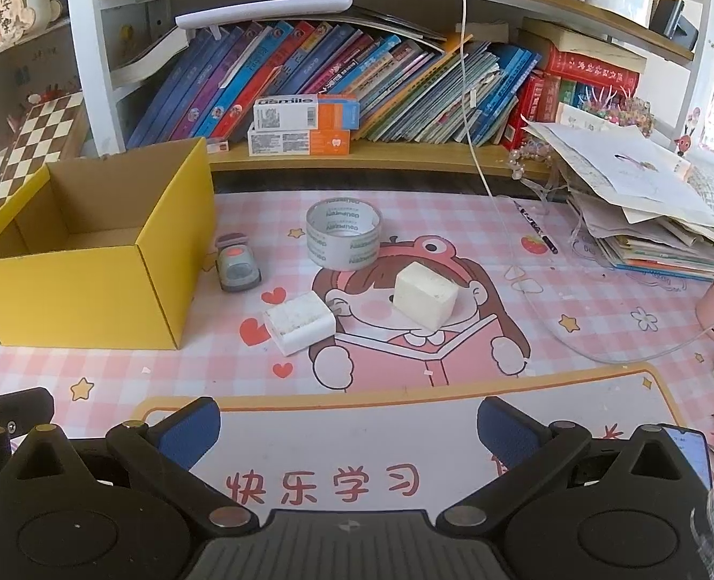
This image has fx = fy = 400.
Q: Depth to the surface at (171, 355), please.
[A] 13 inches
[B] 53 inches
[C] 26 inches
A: A
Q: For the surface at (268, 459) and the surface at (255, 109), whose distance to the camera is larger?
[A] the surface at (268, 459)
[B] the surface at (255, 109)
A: B
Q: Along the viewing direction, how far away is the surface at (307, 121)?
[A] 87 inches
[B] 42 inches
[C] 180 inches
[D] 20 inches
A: D
